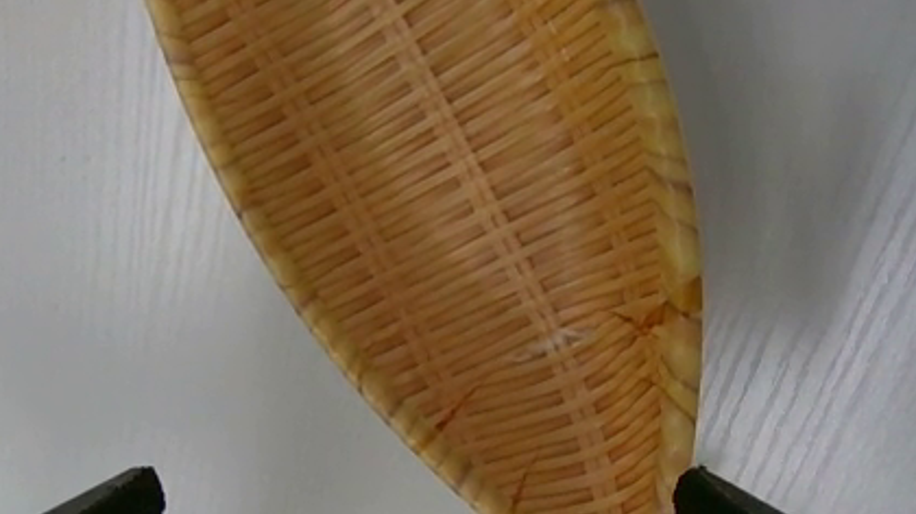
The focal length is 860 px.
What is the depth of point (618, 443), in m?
0.21
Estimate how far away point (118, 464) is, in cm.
29.9
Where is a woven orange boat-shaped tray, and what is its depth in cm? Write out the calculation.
Pixel: (406, 40)
Edge pixels: (299, 309), (682, 145)
Apparent size = sqrt((682 - 299)^2 + (309 - 145)^2) = 417 px
Actual size: about 10.0 cm
Distance = focal length * actual size / apparent size = 860 * 10.0 / 417 = 20.6 cm
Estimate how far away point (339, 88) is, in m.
0.22
